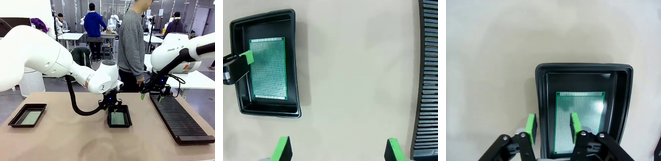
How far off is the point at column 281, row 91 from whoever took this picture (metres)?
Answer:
About 0.334 meters from the camera.
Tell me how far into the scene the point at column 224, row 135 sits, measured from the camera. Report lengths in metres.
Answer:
Approximately 0.395 meters.
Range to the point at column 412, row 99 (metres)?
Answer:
The depth is 0.296 meters.
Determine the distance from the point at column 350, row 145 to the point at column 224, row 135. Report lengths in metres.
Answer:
Looks like 0.330 meters.
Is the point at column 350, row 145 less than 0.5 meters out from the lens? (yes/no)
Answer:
yes
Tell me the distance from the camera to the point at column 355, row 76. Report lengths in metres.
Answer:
It's 0.305 meters away.
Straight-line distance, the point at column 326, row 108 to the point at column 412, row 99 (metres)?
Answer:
Around 0.162 meters, point to point.
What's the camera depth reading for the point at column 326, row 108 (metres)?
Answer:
0.328 meters or so.
